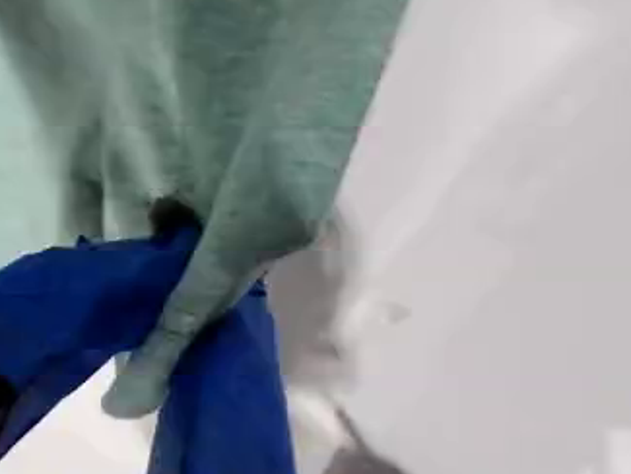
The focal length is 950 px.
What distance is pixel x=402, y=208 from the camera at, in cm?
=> 21.8 centimetres
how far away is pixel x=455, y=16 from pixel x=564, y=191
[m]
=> 0.046 metres
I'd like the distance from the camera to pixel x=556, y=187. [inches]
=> 8.3 inches
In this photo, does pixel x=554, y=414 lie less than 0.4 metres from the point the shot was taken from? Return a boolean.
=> True
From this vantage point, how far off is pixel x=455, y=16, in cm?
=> 19.0 centimetres
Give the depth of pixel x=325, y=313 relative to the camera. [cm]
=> 23.9 centimetres
